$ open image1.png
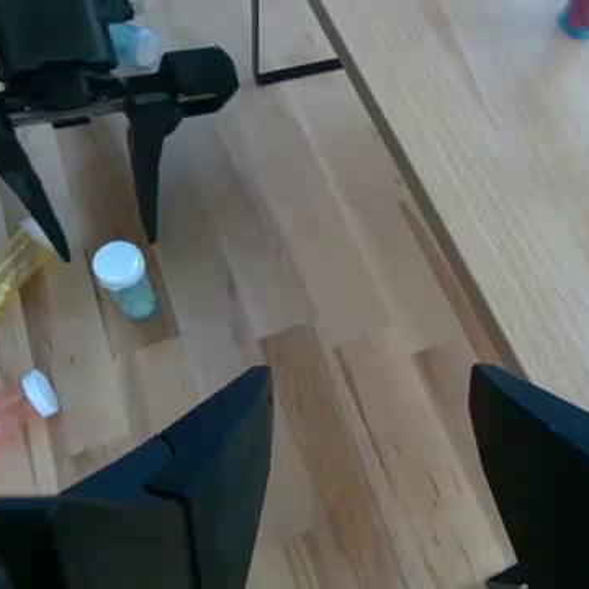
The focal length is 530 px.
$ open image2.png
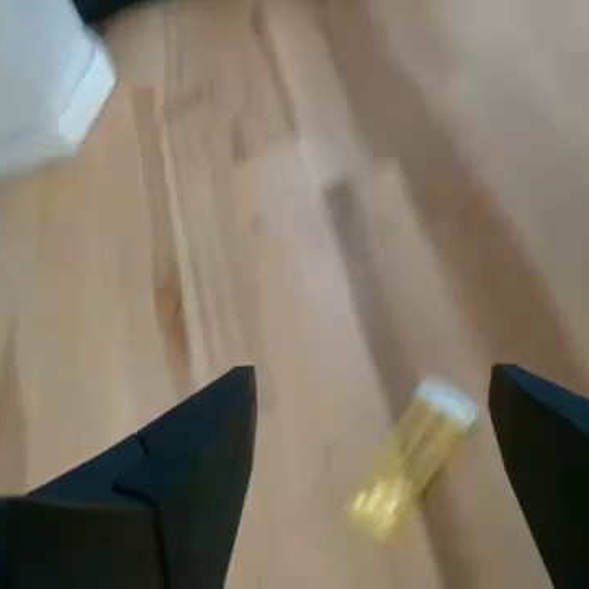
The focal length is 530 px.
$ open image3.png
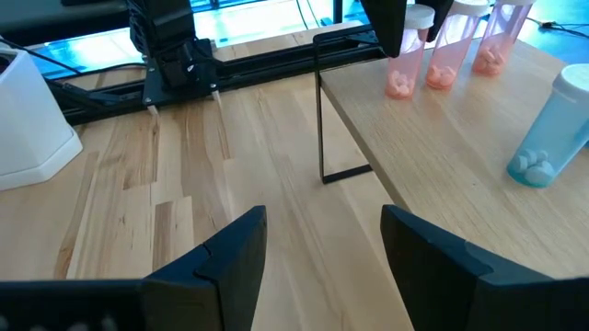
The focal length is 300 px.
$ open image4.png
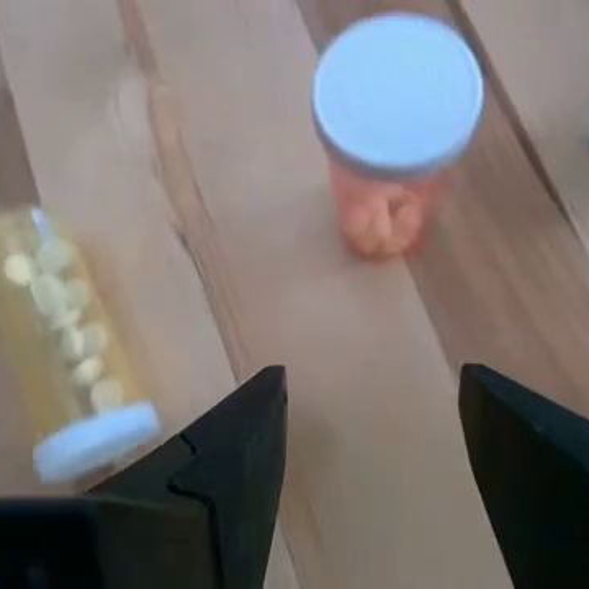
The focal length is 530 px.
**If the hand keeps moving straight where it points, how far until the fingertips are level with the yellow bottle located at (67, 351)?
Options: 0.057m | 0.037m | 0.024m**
0.024m

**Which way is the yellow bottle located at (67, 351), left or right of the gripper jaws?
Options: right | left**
left

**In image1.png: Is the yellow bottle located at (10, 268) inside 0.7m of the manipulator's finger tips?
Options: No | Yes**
Yes

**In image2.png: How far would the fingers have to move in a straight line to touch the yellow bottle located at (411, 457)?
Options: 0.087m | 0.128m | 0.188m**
0.128m

